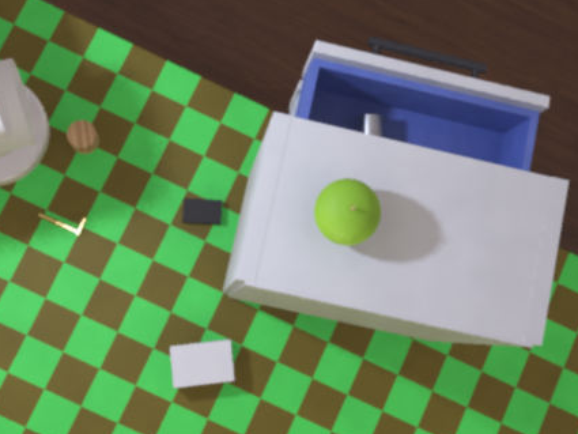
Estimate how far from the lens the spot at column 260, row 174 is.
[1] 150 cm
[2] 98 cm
2
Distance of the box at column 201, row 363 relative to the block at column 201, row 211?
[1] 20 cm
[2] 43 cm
1
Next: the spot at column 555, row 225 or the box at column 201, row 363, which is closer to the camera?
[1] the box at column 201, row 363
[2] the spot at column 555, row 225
2
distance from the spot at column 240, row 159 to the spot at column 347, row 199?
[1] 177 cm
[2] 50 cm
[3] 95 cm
2
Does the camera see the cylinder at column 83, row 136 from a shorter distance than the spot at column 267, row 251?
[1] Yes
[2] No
2
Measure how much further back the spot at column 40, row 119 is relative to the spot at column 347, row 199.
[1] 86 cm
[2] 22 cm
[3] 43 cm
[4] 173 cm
3
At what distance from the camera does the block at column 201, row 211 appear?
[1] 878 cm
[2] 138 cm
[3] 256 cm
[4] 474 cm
2
